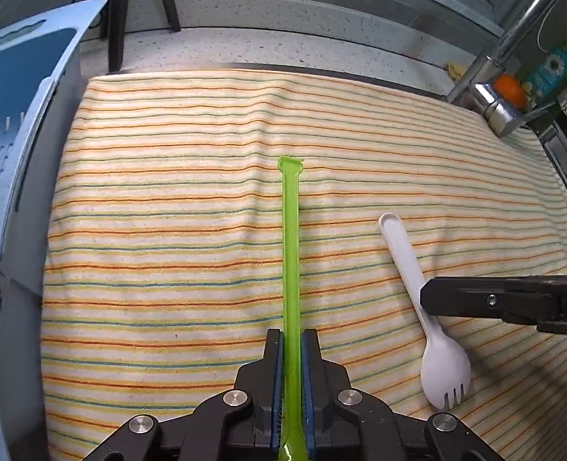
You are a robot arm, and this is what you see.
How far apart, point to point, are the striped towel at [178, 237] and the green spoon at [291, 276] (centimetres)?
About 5.9cm, straight-line.

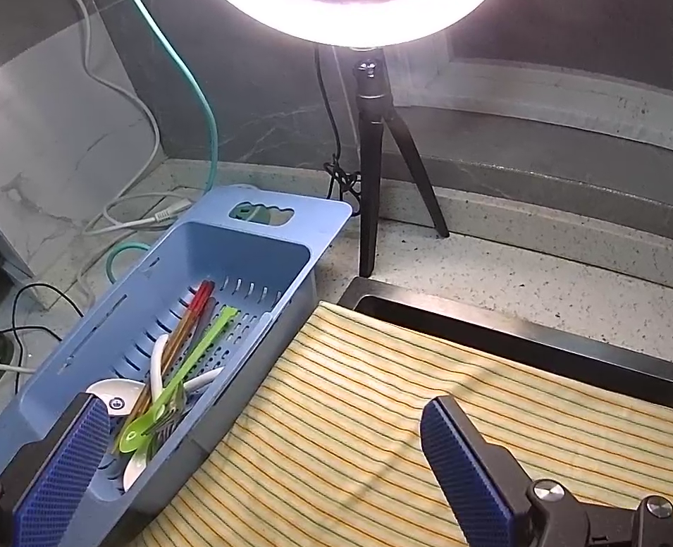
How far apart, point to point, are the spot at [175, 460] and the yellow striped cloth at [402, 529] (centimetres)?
About 16.0cm, straight-line.

